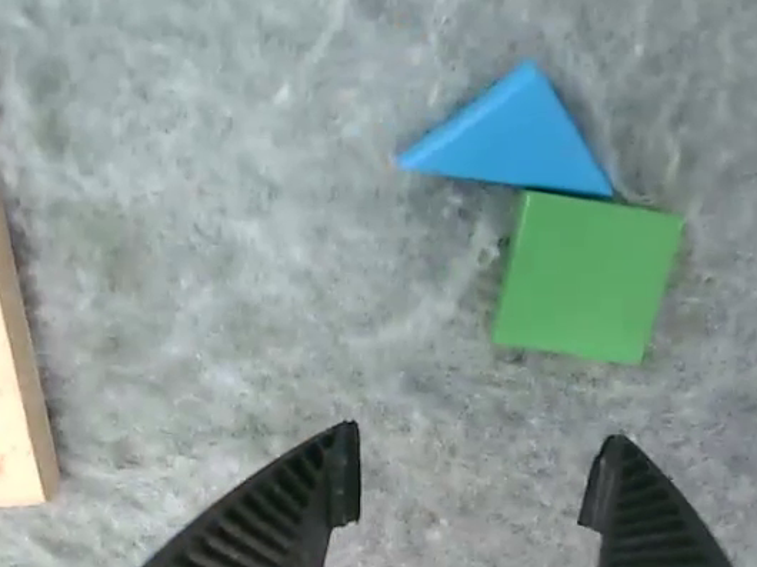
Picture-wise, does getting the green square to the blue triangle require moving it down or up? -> up
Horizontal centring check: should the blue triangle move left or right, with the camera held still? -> left
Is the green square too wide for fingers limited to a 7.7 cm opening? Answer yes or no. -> No
